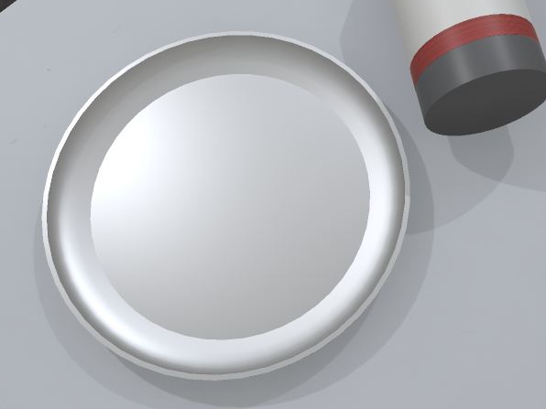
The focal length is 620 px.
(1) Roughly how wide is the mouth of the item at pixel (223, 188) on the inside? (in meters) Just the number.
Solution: 0.148
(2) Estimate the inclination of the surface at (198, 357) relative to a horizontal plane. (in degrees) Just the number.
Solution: 24
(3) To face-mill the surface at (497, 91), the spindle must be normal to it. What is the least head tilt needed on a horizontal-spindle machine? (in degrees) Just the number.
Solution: 0
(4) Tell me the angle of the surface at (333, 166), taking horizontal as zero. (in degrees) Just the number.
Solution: 0
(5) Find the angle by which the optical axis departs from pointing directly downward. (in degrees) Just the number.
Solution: 21
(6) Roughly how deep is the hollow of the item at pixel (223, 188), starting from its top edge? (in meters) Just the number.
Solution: 0.010
